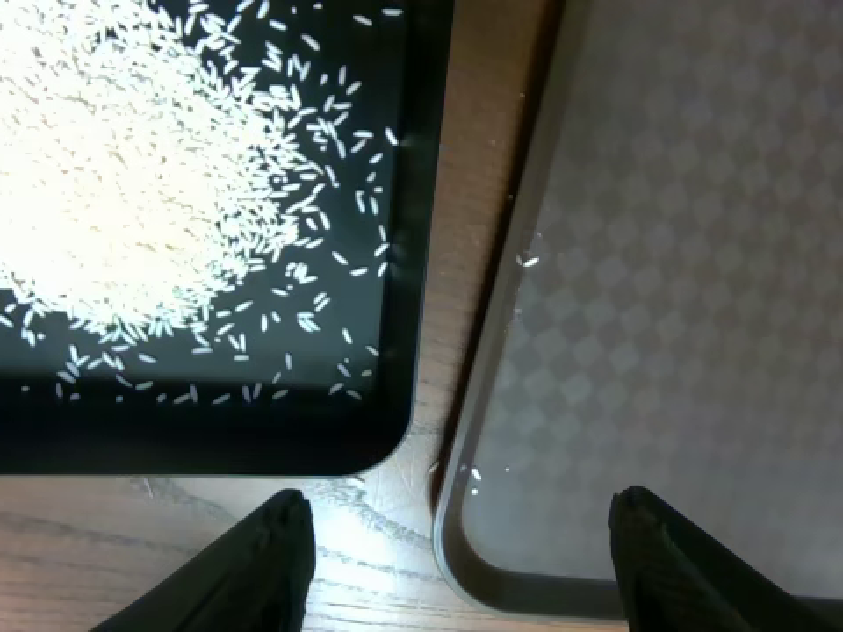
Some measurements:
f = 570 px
Only counting the approach direction, the black tray at (155, 439) is forward of the fingertip plane by 3.6 inches.
Aligning the TCP with the black tray at (155, 439) requires a shift to the left.
